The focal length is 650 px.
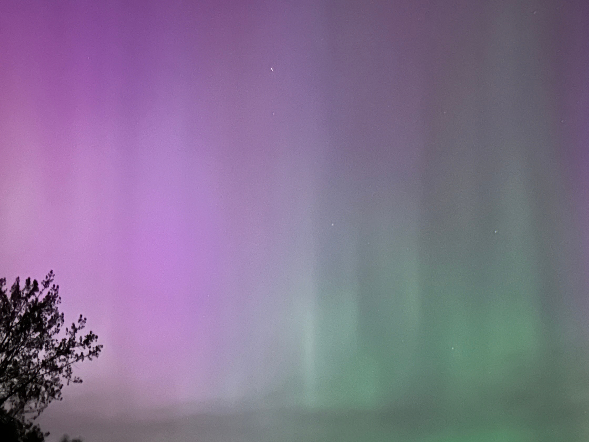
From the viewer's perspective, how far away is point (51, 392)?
39.9 m

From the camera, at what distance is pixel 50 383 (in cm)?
3999

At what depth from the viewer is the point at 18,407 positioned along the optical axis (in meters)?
39.2

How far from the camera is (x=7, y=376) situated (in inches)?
1548

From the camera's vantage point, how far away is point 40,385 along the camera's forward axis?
39782mm

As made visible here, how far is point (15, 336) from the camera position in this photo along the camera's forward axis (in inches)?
1575

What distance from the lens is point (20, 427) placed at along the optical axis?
3815cm

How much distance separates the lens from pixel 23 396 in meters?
39.4

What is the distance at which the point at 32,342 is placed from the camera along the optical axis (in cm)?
4024
